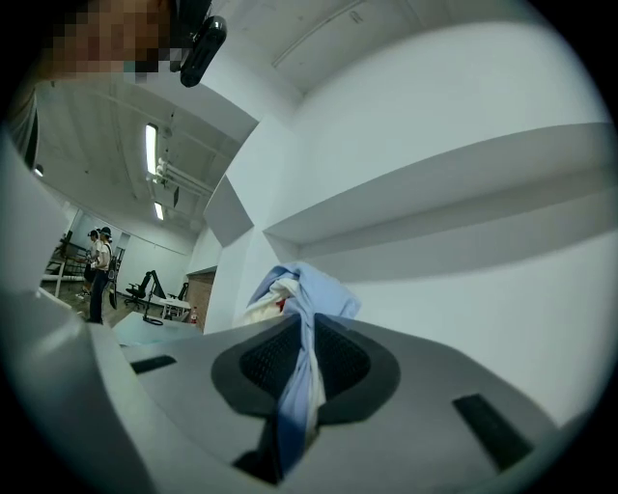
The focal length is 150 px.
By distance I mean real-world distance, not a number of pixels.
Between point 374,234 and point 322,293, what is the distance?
29.4cm

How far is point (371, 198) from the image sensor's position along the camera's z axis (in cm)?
27.4

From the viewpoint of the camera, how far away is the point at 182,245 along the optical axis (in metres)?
3.798

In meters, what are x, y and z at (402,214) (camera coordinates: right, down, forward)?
(0.214, -0.075, 0.306)

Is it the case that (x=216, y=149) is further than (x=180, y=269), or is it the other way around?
(x=180, y=269)

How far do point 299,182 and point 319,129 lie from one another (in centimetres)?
26.5

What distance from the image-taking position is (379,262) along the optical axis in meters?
0.328

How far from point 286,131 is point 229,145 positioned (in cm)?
154.2

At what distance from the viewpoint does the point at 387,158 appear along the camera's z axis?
0.696 feet

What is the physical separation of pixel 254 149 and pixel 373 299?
2.135 ft

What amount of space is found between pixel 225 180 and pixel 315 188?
31.4 cm

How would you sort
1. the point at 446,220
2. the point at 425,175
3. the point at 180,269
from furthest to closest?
the point at 180,269 > the point at 446,220 > the point at 425,175

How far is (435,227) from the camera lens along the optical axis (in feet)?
0.852

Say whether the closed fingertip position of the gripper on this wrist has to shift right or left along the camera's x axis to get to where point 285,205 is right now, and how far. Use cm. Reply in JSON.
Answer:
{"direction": "left", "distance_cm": 6.5}

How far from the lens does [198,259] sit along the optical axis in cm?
199.5

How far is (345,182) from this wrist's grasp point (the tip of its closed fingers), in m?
0.251

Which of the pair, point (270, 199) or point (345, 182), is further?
point (270, 199)

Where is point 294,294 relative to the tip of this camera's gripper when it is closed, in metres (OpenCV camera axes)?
(-0.007, -0.012, 0.015)

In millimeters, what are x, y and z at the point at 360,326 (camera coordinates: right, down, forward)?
(33, 52, 86)

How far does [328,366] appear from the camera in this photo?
87mm

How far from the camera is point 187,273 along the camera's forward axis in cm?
315.1

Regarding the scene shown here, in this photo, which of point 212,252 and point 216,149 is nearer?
point 212,252

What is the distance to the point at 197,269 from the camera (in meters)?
1.724

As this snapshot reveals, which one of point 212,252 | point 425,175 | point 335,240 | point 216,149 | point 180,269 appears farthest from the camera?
point 180,269

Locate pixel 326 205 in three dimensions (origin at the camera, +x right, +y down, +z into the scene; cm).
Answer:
(3.5, -9.0, 31.4)

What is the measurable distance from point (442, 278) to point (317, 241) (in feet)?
1.204

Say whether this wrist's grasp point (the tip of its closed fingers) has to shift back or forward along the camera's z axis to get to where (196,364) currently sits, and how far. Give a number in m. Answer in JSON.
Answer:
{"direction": "back", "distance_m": 0.065}
